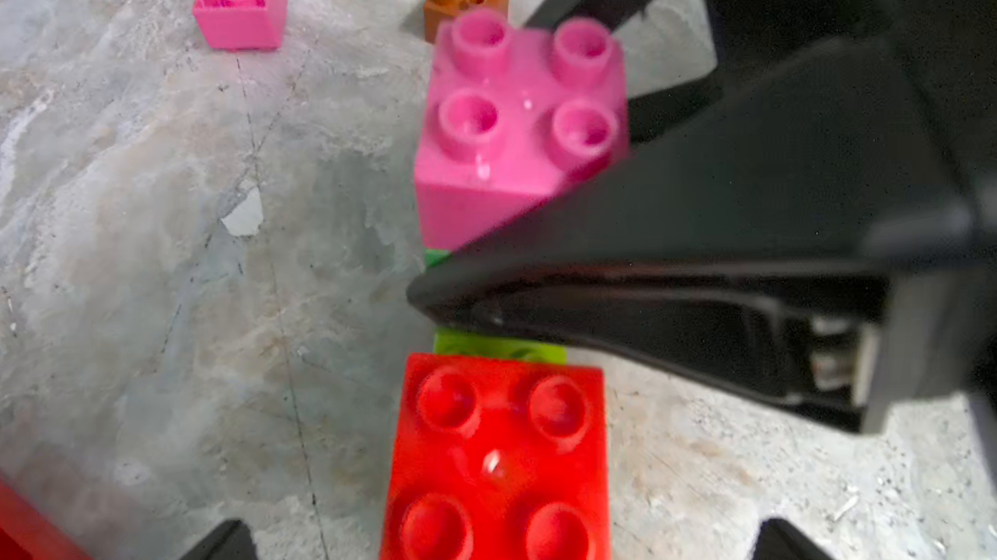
(1) how much do we shift the wrist sideways to center the fingers on the pink brick at (x=526, y=106)
Tell me briefly.
Solution: Approximately 3 mm right.
(2) Estimate depth: the pink brick at (x=526, y=106). Tell me briefly.
Solution: 82 mm from the camera.
